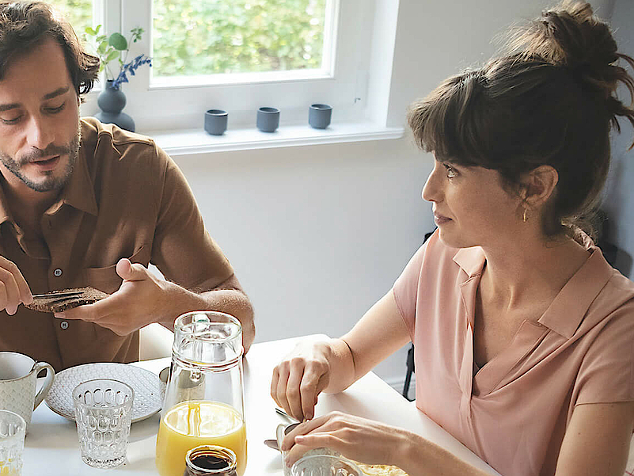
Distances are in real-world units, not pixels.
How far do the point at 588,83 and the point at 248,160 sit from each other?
141 centimetres

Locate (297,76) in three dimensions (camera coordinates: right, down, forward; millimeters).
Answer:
(-59, -457, 2656)

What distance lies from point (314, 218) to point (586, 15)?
153 centimetres

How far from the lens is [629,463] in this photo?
1.39 meters

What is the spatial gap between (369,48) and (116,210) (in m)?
1.28

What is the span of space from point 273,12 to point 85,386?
158cm

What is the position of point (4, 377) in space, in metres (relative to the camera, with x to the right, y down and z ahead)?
(-0.41, 0.18, 1.17)

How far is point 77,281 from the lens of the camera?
157 centimetres

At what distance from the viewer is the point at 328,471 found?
1037 millimetres

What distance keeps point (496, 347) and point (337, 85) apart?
1.49 metres

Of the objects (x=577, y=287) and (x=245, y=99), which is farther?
(x=245, y=99)

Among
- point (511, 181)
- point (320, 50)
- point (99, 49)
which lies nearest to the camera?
point (511, 181)

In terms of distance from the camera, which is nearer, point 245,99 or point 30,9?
point 30,9

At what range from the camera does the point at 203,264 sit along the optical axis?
1654mm

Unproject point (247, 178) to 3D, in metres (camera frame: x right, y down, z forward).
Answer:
(-0.19, -0.16, 2.53)

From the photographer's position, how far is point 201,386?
1.02 m

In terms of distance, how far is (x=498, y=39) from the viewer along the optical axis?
233 centimetres

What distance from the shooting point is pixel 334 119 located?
2741 millimetres

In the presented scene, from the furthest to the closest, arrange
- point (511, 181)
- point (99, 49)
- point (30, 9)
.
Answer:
1. point (99, 49)
2. point (30, 9)
3. point (511, 181)

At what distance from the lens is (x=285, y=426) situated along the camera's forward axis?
4.13 ft

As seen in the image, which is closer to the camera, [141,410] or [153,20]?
[141,410]

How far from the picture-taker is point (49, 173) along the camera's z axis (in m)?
1.48

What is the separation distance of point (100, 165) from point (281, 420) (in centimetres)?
60
